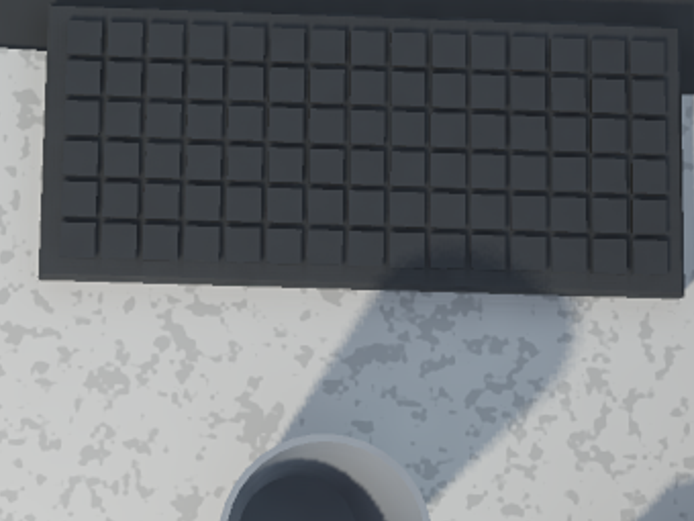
the keyboard at (x=362, y=152) camera depth - 852mm
point (x=162, y=160) → the keyboard at (x=362, y=152) length - 93mm
distance camera to point (x=162, y=160) - 839mm
depth reading for point (x=676, y=88) - 879mm
measured depth of point (x=123, y=41) - 844mm
camera range to point (x=470, y=45) - 868mm
straight-line distance point (x=470, y=45) to point (x=578, y=48) - 51mm
